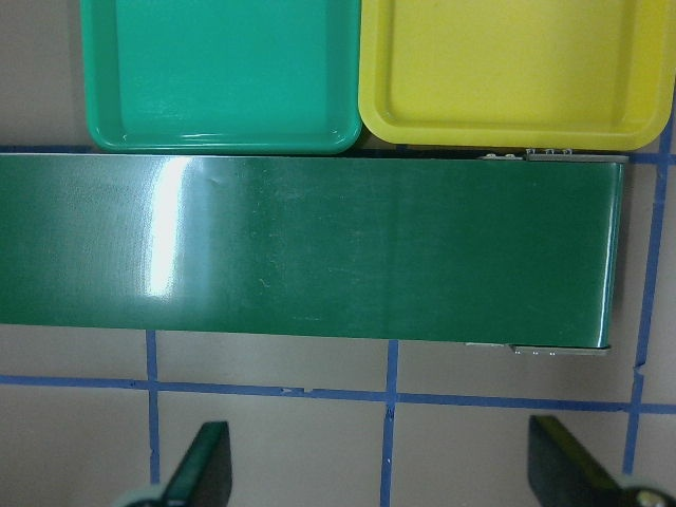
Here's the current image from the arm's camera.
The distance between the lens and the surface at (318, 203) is 40.4 centimeters.
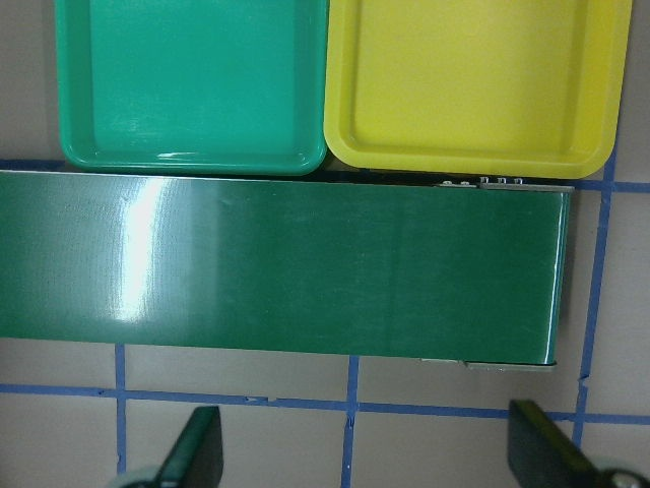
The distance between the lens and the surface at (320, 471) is 51.1 centimeters.
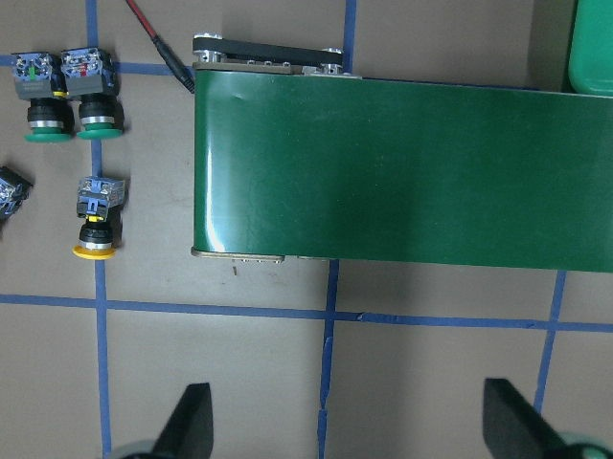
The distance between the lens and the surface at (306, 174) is 37.0 centimeters.
